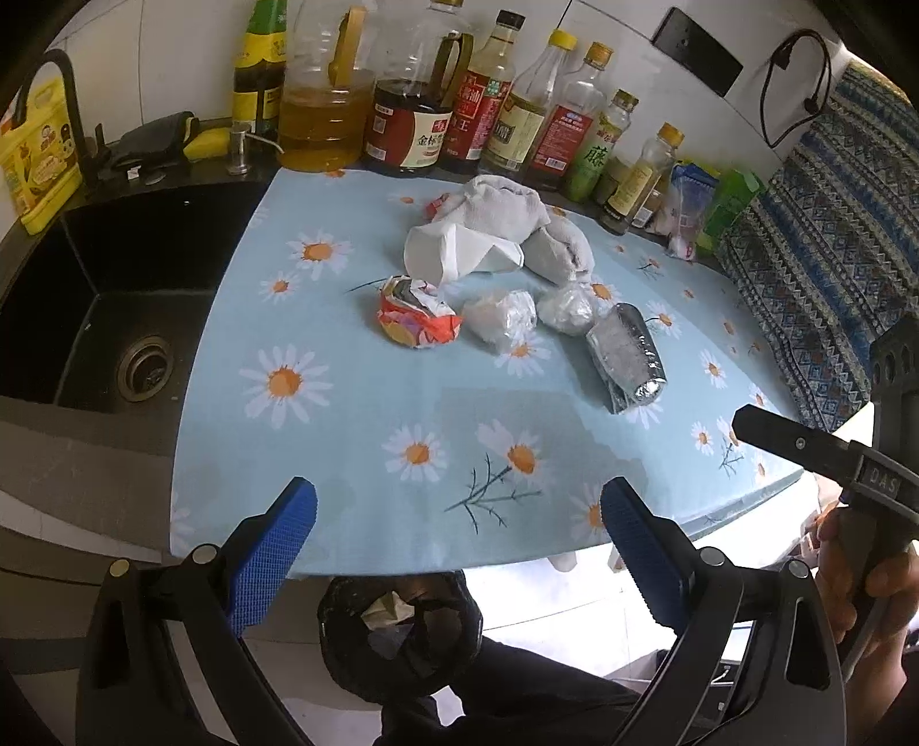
In the real world, how wide is the small red packet at (413, 317)? Roughly is fine. Spell it out.
=> sixty millimetres
dist the white towel at (495, 205) to the small red packet at (413, 317)? Roughly is fine. Spell it out.
=> one hundred thirty-one millimetres
distance camera the white towel at (495, 205)
Roughly is fine. Spell it out.
=> two hundred eighty millimetres
camera to the small red packet at (413, 317) distance pls
Roughly is fine. Spell it out.
=> two hundred forty-three millimetres
